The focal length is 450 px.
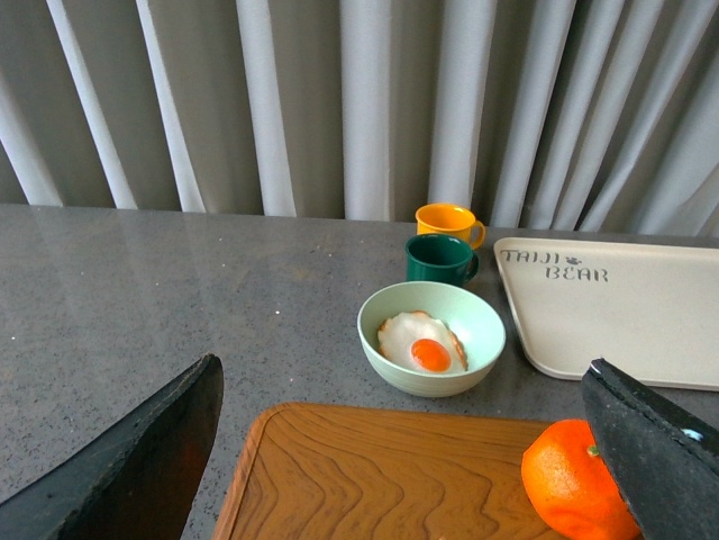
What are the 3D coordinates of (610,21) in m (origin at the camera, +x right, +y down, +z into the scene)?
(0.288, -0.290, 0.507)

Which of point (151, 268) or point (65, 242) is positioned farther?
point (65, 242)

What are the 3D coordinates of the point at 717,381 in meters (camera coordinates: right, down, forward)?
(0.338, 0.100, 0.419)

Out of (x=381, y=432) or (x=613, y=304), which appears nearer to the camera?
(x=381, y=432)

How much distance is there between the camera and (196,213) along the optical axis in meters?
0.72

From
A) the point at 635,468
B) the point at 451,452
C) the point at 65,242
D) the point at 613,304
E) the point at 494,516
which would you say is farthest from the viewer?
the point at 65,242

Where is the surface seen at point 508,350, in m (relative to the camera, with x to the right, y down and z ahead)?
(0.152, 0.075, 0.454)

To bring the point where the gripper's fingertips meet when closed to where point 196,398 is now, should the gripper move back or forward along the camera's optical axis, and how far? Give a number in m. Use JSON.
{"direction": "back", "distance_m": 0.017}

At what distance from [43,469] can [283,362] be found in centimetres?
20.2

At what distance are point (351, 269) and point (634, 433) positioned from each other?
500 millimetres

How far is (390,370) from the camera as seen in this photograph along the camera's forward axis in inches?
14.10

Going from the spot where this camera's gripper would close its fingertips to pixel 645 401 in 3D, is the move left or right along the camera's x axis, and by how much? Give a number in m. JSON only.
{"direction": "right", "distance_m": 0.044}

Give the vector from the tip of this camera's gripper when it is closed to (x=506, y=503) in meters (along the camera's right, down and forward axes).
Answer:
(0.092, 0.135, 0.204)

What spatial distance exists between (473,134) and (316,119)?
0.731 feet

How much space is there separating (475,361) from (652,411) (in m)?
0.34

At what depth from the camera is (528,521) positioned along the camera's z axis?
0.30 metres

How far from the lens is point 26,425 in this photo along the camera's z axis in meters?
0.37

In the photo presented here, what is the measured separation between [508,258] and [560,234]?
0.434 ft

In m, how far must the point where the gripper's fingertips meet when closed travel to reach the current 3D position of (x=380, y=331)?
0.32

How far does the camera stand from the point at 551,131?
617mm

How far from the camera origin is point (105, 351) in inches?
17.60

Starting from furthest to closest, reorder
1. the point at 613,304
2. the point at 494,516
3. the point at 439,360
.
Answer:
1. the point at 613,304
2. the point at 439,360
3. the point at 494,516

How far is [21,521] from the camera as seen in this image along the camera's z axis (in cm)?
5.6

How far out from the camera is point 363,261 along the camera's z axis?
59.4cm

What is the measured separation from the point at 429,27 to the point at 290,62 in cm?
18.1

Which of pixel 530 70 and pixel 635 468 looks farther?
pixel 530 70

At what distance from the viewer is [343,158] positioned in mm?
679
